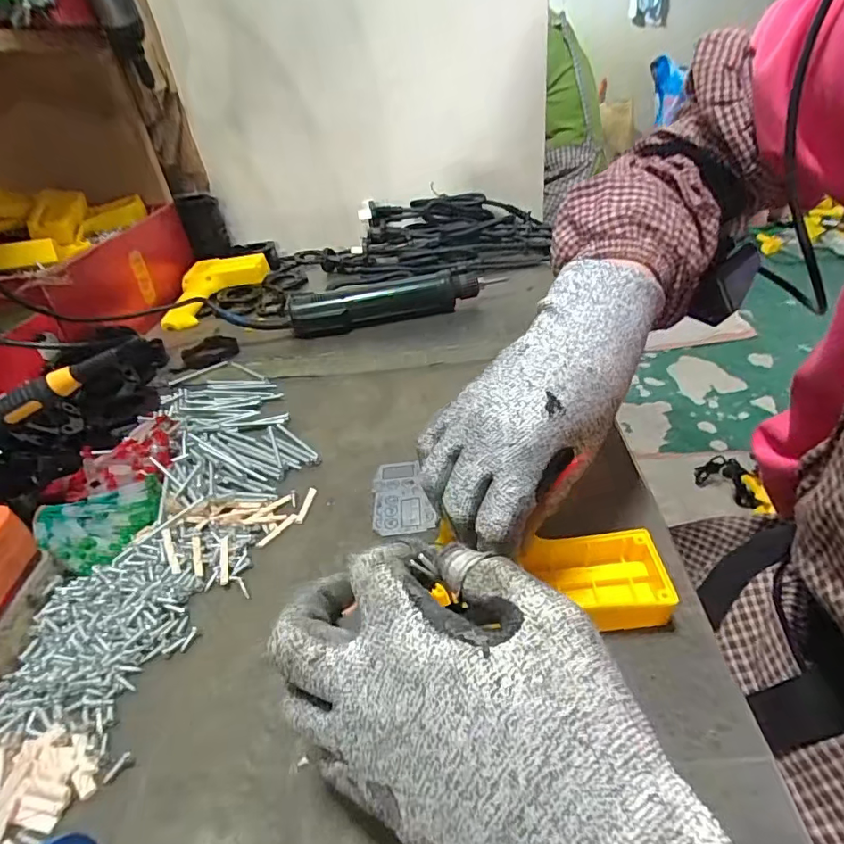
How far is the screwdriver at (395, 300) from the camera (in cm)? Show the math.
Edge pixels: (288, 317), (503, 281)
Physical span across the view ~ 24.8 cm
Span in the image = sqrt((503 - 288)**2 + (317 - 281)**2) = 218 px
Focal length ~ 510 px
Depth = focal length * physical span / span in the image = 510 * 24.8 / 218 = 58.0 cm
